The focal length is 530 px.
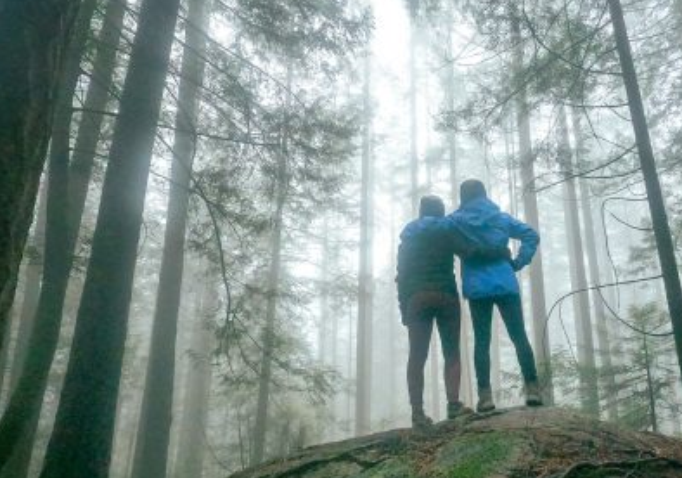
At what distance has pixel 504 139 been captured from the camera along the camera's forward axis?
20165 millimetres

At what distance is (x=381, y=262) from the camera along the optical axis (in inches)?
1649

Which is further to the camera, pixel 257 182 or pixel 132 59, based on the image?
pixel 257 182

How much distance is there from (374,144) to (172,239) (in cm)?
864

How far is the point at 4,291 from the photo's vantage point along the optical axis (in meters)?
3.20

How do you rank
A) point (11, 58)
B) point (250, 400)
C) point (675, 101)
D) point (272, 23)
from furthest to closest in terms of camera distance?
1. point (250, 400)
2. point (675, 101)
3. point (272, 23)
4. point (11, 58)

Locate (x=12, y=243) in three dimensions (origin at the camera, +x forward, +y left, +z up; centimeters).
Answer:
(329, 167, -6)

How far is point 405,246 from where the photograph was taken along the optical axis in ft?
17.8

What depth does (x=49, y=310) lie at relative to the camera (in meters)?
5.75

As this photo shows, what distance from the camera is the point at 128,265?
6.12 m

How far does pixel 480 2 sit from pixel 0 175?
602 centimetres

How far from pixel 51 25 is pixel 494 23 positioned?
5.55 m

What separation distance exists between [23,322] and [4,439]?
9.69 metres

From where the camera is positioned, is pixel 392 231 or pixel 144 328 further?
pixel 392 231

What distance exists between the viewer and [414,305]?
520cm

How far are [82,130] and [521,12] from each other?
20.4 feet

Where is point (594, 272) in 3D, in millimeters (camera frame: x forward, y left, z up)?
(20190, -10548, -1386)

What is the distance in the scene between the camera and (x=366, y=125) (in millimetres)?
18932

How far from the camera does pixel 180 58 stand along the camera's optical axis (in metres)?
13.2

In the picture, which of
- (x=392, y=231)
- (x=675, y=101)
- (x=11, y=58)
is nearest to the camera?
(x=11, y=58)

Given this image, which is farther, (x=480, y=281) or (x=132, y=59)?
(x=132, y=59)

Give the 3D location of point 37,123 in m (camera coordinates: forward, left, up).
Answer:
(3.41, 1.58, 0.59)

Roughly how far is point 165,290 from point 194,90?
4.19 m
